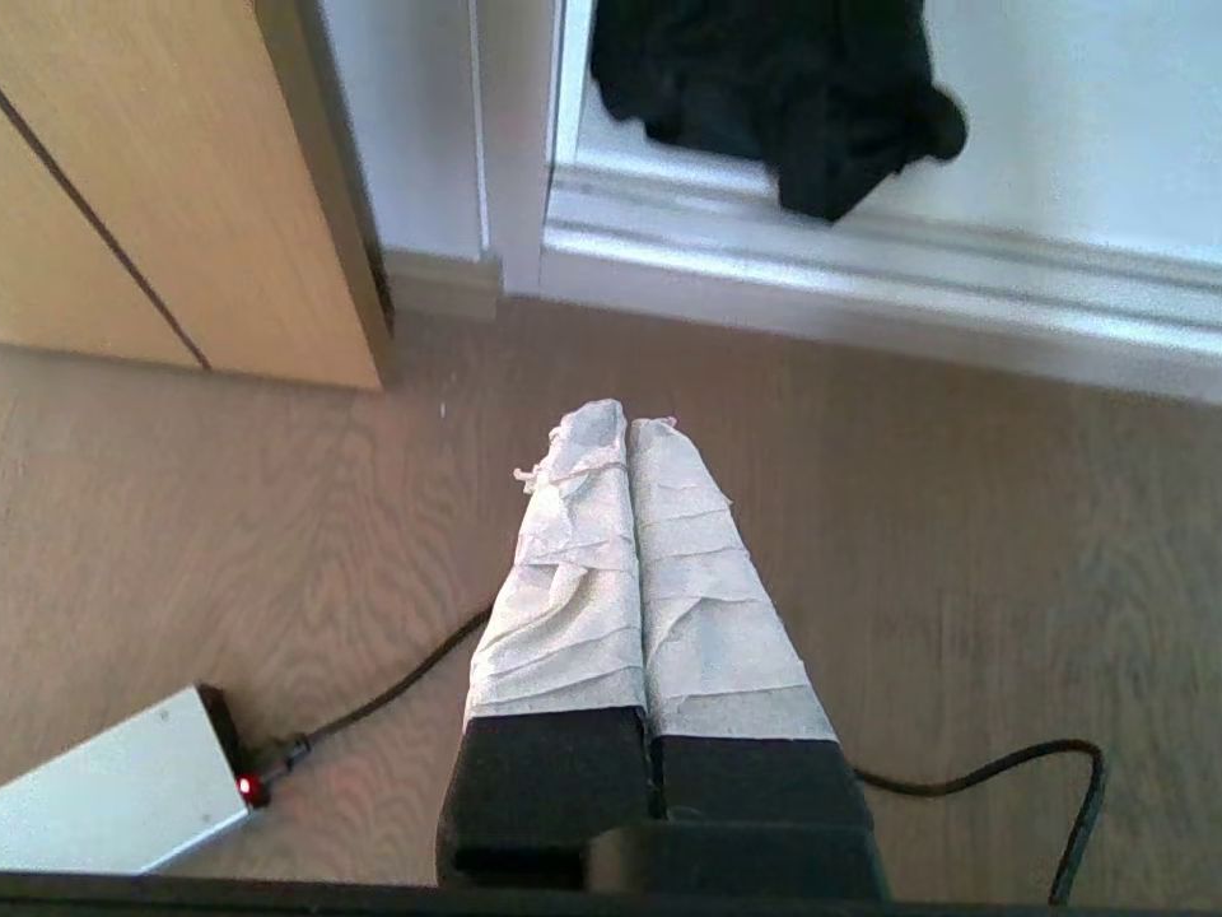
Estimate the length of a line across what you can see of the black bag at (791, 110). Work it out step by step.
Actual span ≈ 29.8 cm
Edges: (607, 110), (959, 110)
Span in pixels = 959 - 607 = 352 px
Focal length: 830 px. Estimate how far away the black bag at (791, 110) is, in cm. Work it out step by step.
Distance from the camera = focal length · actual span / span in pixels = 830 · 29.8 / 352 = 70.3 cm
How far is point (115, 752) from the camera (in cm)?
59.7
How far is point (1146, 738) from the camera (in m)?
0.676
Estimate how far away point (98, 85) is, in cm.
41.4
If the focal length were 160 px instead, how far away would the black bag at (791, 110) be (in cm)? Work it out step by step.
Distance from the camera = focal length · actual span / span in pixels = 160 · 29.8 / 352 = 13.5 cm
